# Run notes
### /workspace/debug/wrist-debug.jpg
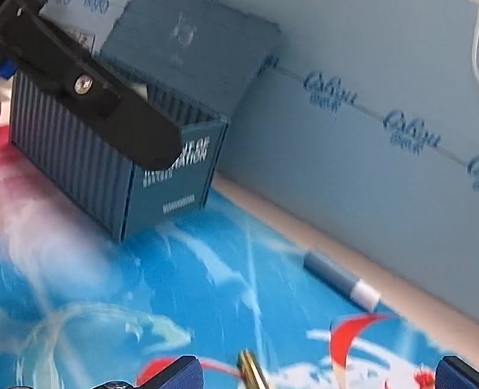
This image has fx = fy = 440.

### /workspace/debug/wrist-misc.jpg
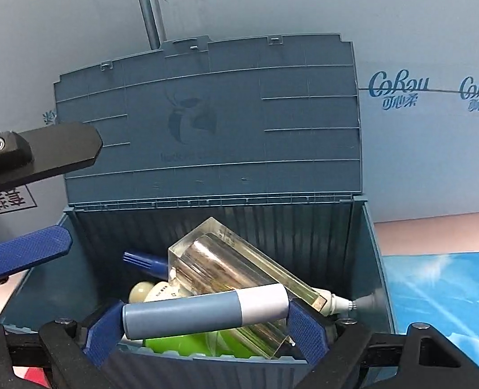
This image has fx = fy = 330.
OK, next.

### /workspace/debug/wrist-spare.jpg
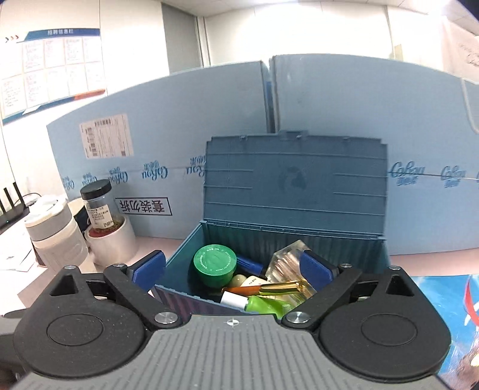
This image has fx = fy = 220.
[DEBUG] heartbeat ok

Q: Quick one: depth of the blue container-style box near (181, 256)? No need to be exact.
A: 22 cm
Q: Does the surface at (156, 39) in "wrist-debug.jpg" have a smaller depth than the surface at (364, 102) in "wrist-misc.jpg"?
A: no
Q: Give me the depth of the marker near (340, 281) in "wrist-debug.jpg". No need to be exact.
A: 37 cm
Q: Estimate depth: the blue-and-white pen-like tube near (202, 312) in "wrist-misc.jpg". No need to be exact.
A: 11 cm
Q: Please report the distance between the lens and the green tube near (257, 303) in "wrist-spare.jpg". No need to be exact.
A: 16 cm
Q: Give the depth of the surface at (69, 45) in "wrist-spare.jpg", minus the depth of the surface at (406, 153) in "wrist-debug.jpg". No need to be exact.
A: 89 cm
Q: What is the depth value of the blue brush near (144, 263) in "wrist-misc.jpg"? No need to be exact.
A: 23 cm
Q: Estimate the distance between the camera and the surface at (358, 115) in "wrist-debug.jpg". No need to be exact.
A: 40 cm
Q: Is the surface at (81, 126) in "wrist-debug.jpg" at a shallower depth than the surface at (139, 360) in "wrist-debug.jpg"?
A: no
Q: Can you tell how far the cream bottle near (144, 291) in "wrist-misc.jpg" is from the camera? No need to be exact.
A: 22 cm
